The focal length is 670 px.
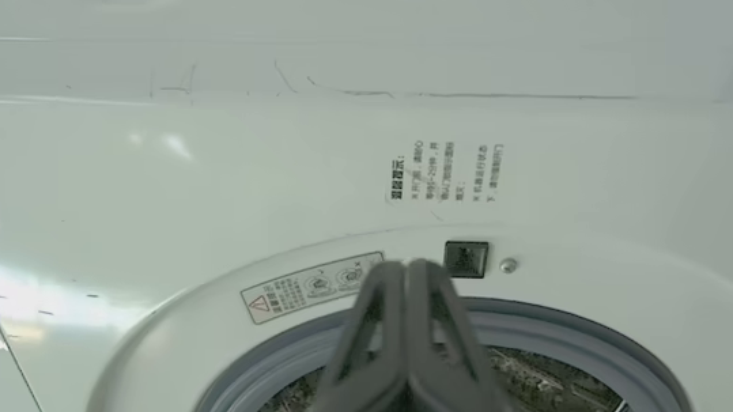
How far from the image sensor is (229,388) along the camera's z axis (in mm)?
412

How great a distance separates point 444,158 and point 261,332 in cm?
16.2

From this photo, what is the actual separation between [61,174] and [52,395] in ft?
0.533

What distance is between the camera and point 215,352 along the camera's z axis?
1.291ft

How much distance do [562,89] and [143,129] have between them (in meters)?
0.174

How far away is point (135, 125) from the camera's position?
11.24 inches

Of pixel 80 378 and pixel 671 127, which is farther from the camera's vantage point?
pixel 80 378

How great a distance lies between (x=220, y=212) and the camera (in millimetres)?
309

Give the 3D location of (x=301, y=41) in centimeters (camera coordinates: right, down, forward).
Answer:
(-3.0, -7.6, 31.8)

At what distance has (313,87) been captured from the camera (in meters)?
0.279

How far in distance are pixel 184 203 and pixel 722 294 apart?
280 mm

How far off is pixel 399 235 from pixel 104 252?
0.142 meters

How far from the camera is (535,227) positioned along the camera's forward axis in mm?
307

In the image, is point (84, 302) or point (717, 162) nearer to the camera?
point (717, 162)

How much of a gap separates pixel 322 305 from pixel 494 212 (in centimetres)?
11.7

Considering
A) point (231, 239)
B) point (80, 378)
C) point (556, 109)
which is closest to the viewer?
point (556, 109)

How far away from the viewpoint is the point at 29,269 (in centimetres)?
33.6

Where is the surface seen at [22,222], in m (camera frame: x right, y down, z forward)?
(-0.160, 0.007, 0.319)

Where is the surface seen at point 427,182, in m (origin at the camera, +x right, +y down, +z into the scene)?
(0.027, -0.011, 0.296)

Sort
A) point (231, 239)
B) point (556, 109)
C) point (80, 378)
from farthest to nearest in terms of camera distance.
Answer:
point (80, 378)
point (231, 239)
point (556, 109)

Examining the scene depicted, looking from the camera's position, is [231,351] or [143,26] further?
[231,351]

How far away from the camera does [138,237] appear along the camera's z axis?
320mm

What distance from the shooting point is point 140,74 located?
0.954ft
